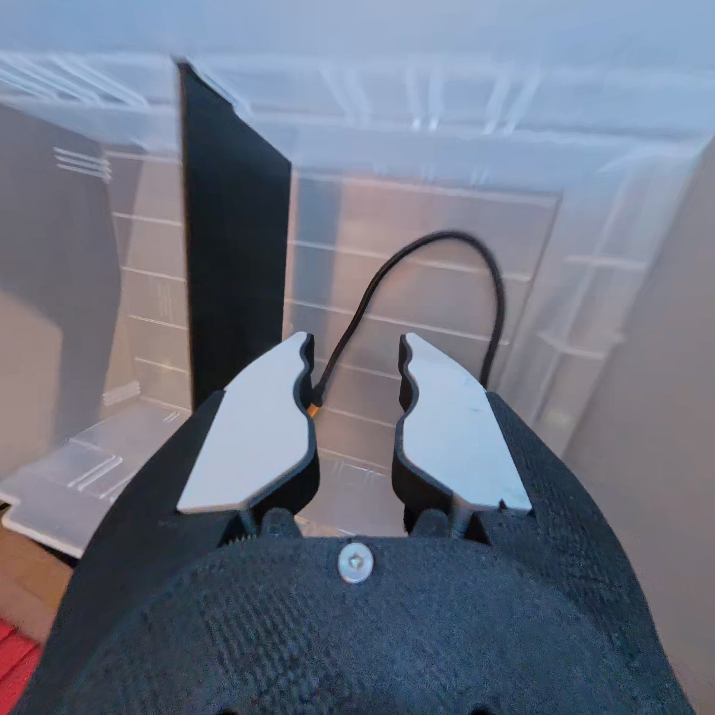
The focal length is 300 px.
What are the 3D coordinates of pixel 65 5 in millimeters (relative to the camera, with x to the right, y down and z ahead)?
(-74, -89, 76)

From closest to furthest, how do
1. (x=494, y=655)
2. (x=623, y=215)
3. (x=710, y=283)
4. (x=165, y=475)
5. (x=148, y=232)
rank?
1. (x=494, y=655)
2. (x=165, y=475)
3. (x=623, y=215)
4. (x=710, y=283)
5. (x=148, y=232)

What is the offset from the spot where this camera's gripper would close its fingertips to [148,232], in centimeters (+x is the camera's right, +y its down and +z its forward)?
(-13.7, -7.3, 5.2)

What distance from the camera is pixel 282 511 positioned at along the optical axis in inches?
2.37

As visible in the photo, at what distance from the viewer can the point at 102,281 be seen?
20.4 cm

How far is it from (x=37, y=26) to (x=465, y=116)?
0.418 ft

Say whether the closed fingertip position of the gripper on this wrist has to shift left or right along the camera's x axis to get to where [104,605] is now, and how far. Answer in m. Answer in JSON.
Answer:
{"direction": "left", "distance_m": 0.040}

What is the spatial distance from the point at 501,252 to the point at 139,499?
168 mm

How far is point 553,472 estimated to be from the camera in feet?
0.227

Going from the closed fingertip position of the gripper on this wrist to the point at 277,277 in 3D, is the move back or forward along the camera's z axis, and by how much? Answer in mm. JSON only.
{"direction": "forward", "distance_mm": 23}

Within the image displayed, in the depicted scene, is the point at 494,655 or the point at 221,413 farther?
the point at 221,413

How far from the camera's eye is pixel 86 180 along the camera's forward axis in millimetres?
182

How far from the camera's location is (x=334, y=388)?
19.9 cm

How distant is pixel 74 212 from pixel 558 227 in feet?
0.875

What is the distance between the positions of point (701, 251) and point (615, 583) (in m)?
0.157

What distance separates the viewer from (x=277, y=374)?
0.100 meters

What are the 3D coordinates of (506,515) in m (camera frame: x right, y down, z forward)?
(0.030, 0.032, 0.061)

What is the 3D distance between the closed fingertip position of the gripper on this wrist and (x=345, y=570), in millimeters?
104

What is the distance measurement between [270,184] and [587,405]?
199mm

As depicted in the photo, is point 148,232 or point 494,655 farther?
point 148,232

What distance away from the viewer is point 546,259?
0.143 m

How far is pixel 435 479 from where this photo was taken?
0.221ft

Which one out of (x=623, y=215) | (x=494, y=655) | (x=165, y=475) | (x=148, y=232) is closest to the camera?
(x=494, y=655)

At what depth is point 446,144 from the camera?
0.112 m

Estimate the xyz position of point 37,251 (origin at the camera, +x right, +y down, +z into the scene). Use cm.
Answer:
(-18.1, -6.0, 16.9)

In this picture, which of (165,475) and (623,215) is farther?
(623,215)

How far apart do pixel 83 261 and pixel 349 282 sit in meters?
0.171
